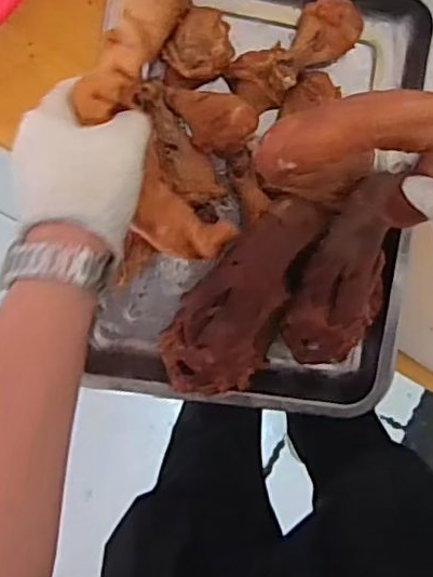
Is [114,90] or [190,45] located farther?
[190,45]

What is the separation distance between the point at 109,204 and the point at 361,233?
213 mm

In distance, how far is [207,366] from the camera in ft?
1.79

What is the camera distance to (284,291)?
0.54m

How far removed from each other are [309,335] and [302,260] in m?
0.06

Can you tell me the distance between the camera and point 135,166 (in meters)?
0.41

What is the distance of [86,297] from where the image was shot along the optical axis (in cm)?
39.8

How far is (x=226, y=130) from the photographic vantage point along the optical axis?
1.688 feet

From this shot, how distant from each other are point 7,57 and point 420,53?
1.226 feet

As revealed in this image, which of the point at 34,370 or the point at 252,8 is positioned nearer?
the point at 34,370

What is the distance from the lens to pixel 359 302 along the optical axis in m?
0.54

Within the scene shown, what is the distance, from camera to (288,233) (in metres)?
0.52

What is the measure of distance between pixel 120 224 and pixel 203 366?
6.99 inches

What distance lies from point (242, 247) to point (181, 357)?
0.10 metres

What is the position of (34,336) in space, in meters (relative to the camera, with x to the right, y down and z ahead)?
(-0.097, 0.023, 0.382)

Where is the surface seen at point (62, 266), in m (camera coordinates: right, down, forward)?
(-0.086, -0.015, 0.389)

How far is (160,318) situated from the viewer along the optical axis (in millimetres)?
616

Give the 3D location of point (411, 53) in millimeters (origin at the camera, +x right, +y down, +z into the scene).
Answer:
(175, -210, 537)

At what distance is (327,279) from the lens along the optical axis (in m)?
0.53

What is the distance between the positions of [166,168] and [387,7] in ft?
0.80
